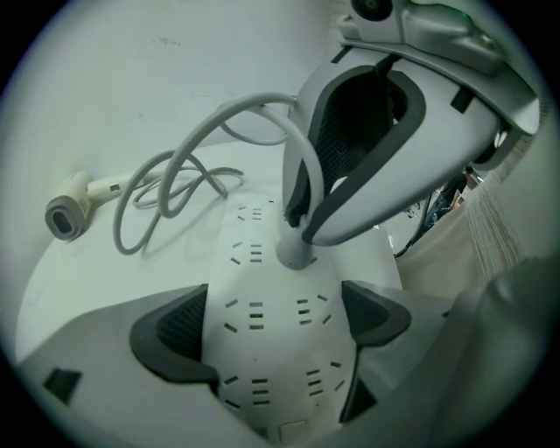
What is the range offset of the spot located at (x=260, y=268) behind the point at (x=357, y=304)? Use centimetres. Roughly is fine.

3

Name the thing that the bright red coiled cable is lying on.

The coiled cable is grey, not red; it's on a white surface.

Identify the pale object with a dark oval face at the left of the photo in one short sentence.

It looks like a handheld barcode scanner.

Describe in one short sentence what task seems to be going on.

The gripper seems to be handling a white device with a cable on a white table.

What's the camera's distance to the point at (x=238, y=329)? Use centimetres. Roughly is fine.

6

